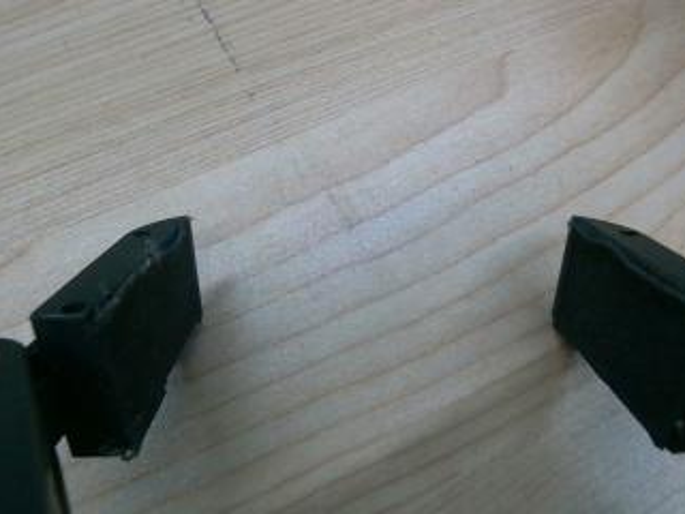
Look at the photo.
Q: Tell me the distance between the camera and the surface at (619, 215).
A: 11.1 cm.
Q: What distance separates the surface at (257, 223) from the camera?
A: 10.9 cm.
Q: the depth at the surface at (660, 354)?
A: 6.7 cm.
